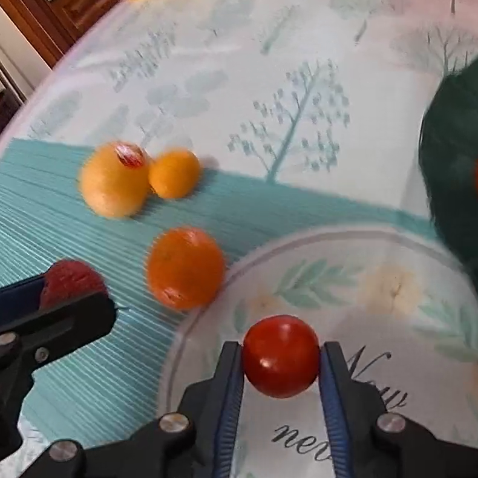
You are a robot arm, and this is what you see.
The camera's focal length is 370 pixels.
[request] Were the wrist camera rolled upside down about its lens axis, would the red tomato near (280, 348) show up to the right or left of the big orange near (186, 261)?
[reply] Left
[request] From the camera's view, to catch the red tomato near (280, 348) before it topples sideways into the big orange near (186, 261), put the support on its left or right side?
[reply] Left
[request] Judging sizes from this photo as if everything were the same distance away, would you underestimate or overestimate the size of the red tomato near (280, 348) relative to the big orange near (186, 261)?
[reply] Overestimate
